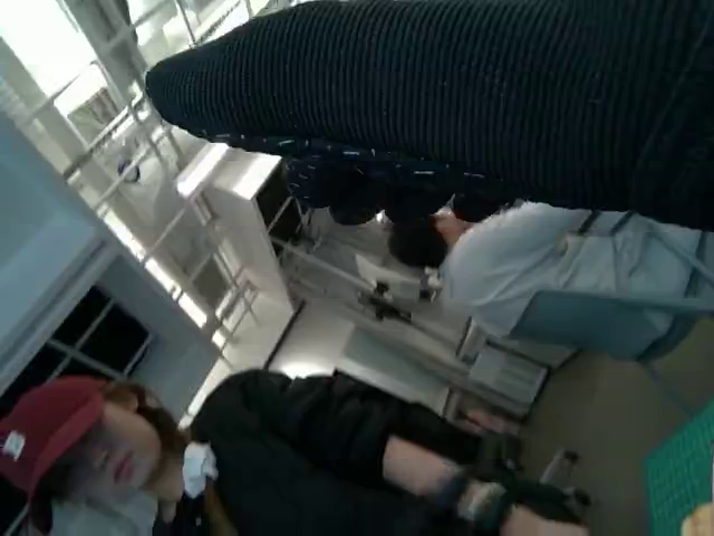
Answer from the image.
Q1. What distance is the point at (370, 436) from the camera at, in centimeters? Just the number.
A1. 71.5

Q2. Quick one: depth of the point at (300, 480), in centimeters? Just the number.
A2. 64.9

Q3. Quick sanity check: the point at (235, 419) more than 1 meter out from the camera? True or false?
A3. false

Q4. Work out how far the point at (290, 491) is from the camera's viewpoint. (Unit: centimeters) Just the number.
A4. 63.8

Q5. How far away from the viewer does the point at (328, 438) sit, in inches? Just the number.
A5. 28.5

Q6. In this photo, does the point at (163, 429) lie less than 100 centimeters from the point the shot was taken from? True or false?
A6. true

